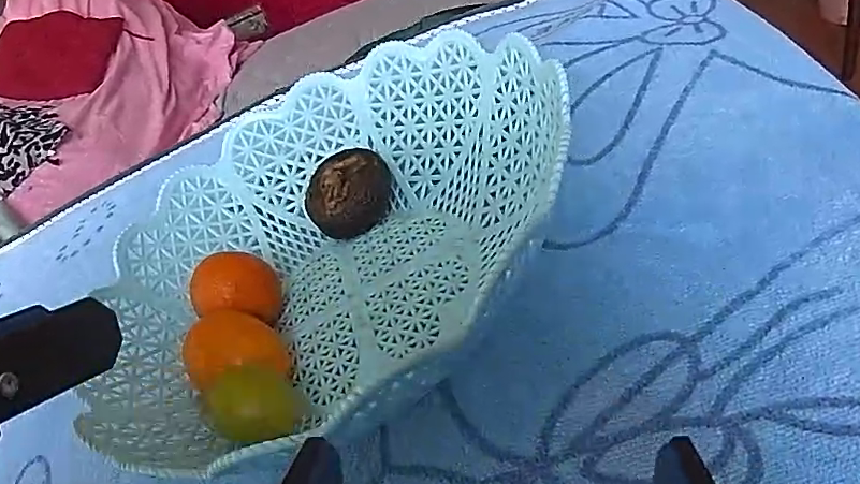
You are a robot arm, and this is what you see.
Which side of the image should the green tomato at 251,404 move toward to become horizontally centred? right
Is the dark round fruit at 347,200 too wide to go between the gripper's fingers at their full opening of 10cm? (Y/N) N
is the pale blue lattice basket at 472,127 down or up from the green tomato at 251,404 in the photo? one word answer up
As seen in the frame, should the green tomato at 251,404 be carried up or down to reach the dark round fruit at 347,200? up
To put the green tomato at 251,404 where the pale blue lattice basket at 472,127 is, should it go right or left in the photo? right
